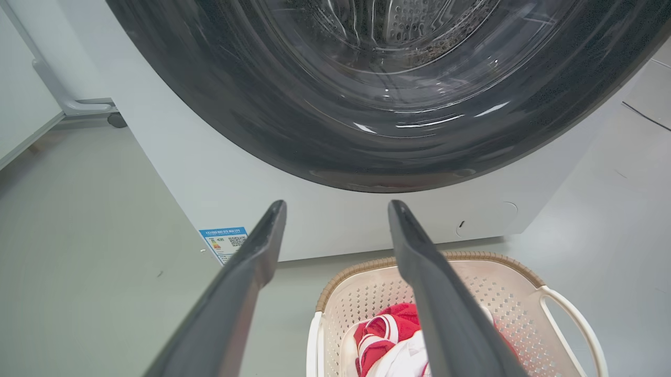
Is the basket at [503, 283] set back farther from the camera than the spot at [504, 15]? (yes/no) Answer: yes
